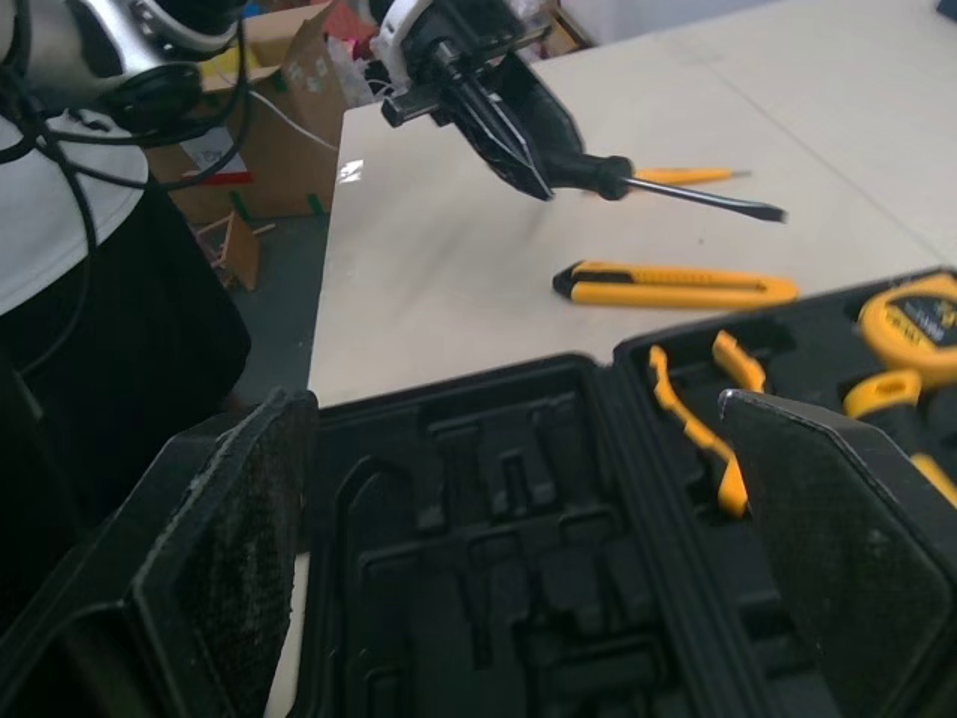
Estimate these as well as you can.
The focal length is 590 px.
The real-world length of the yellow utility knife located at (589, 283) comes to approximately 141 millimeters.
